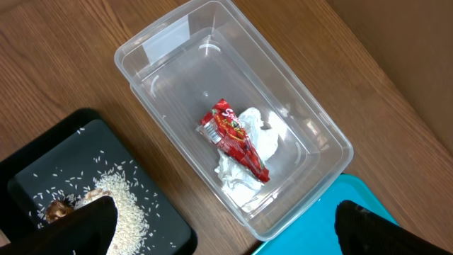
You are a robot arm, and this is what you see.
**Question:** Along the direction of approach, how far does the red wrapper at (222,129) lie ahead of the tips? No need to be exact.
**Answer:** Approx. 23 cm.

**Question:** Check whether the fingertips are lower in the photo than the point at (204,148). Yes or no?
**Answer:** Yes.

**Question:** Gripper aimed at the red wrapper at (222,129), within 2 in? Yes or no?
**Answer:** No.

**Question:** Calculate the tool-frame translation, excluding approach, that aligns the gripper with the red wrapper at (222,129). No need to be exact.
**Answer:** 1 cm left, 8 cm down.

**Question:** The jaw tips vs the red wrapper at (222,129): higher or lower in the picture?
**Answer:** Lower.

